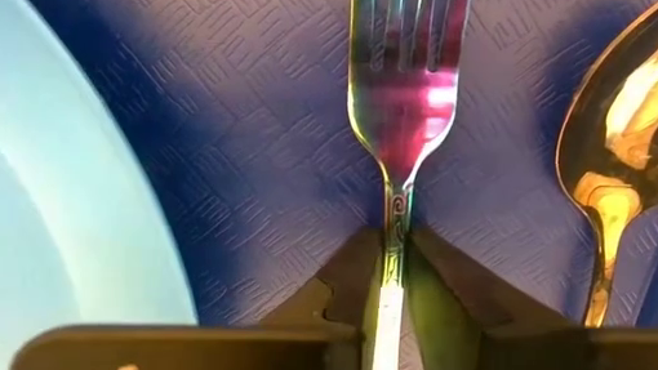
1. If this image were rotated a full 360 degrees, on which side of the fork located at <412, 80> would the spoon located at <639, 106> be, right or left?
right
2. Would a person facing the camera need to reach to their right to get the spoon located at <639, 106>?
no
